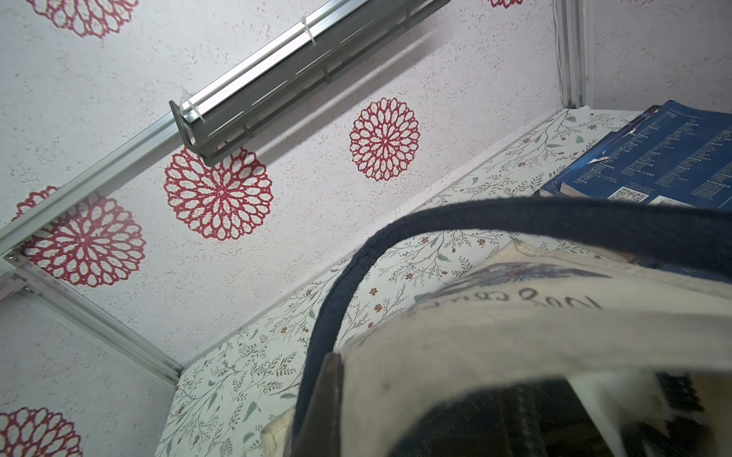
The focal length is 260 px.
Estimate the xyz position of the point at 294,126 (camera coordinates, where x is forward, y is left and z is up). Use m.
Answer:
(0.514, 0.108, 0.188)

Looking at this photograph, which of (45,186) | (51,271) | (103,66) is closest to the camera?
(103,66)

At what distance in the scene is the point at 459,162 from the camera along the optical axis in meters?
0.641

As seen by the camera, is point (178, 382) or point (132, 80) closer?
point (132, 80)

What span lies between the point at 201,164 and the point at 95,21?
0.231 m

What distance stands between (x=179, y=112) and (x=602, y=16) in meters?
0.845

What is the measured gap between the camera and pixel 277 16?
43.4 cm

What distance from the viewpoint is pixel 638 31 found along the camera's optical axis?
49.8cm

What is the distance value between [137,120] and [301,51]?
0.998 feet

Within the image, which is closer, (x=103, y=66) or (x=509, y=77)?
(x=103, y=66)

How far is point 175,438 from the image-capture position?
1.582ft

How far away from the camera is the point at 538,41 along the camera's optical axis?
1.858 feet

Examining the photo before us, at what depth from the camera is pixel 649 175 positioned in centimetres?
30.0

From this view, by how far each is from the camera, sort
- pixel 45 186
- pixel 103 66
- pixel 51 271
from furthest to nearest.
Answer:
pixel 51 271 → pixel 45 186 → pixel 103 66

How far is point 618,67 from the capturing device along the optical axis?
550mm

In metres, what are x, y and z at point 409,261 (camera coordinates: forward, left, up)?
(0.509, -0.122, -0.065)

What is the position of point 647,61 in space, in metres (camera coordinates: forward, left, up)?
(0.507, -0.593, 0.304)

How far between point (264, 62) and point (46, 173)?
415mm

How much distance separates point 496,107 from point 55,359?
1033 mm

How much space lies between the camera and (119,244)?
1.697ft

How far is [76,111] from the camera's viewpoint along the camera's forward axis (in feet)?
1.370

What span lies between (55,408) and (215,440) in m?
0.285

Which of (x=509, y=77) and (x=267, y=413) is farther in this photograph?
(x=509, y=77)
